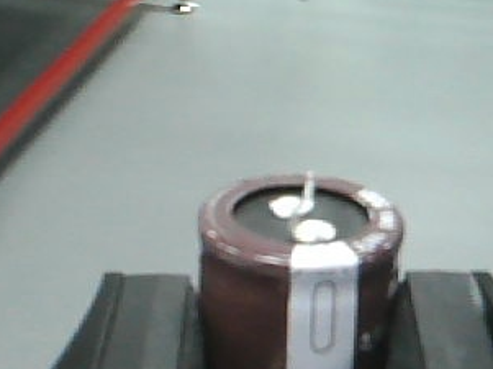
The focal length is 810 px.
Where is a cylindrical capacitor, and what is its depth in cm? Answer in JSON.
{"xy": [298, 284], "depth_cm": 10.3}
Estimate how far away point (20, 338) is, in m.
1.504
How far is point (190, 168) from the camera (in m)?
1.937
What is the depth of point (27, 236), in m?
1.728
